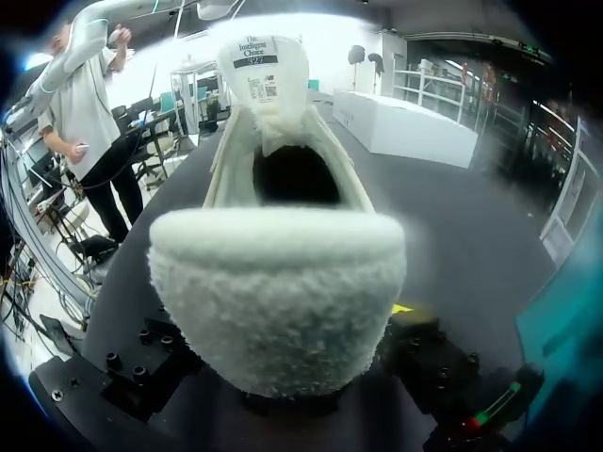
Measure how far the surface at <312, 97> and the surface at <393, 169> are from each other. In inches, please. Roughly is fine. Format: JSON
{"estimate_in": 49}
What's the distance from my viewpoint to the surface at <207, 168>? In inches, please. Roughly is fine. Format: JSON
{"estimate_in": 12}
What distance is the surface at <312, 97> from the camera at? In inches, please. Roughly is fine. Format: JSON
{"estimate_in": 48}
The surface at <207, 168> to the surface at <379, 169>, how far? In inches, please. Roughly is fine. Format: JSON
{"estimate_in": 11}
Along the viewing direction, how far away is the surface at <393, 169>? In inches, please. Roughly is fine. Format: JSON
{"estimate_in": 11}
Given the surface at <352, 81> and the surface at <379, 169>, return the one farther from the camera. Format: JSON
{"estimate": "surface at <352, 81>"}
